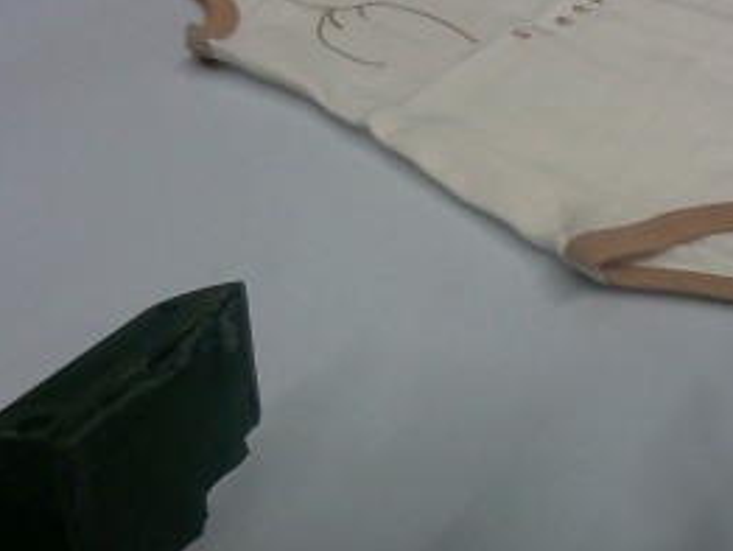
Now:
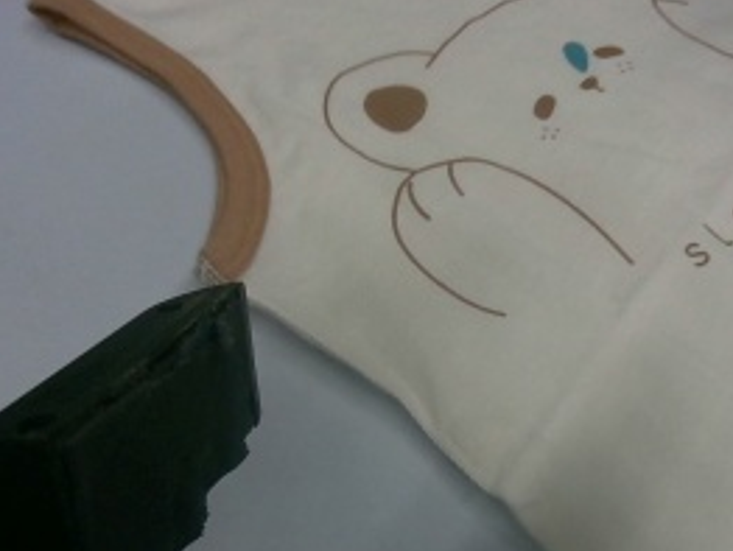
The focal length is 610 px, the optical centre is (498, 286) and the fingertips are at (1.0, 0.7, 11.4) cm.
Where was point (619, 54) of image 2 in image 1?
out of view
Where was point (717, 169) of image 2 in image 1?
[547, 0]
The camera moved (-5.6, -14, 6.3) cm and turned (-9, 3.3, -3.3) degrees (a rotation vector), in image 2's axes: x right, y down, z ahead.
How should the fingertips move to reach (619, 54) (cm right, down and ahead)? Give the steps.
Same point in image 1: out of view, so can't triangulate
Depth by eye ≈ 23.1 cm
Right of the camera = (x - centre x) * depth / focal length = (619 - 498) * 23.1 / 610 = 4.6 cm
Down from the camera = (y - centre y) * depth / focal length = (54 - 286) * 23.1 / 610 = -8.8 cm
From the fingertips = (right, down, depth) - fingertips = (4.6, -8.8, 23.1) - (1.0, 0.7, 11.4) = (3.6, -9.5, 11.7) cm
Between the fingers? no
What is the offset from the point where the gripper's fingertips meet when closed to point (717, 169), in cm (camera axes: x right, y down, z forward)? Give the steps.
Same point in image 1: (547, 0)
Lens distortion: small
Corrected for the turn = (547, 0) rotated by (9, -3.3, 3.3) degrees = (535, -123)
Parallax in y = -123 - 169 = -292 px
Pixels from centre = -123 - 286 = -409 px
Depth = (focal length * move down - pixels from centre * move ahead) / parallax = (610 * (-14) - (-409) * 6.3) / (-292) = (-8540 - (-2576.7)) / (-292) = -5963.3 / (-292) = 20.4 cm
Right of the camera = (x - centre x) * depth / focal length = (717 - 498) * 20.4 / 610 = 7.3 cm
Down from the camera = (y - centre y) * depth / focal length = (169 - 286) * 20.4 / 610 = -3.9 cm
From the fingertips = (right, down, depth) - fingertips = (7.3, -3.9, 20.4) - (1.0, 0.7, 11.4) = (6.3, -4.6, 9.0) cm
Between the fingers? no
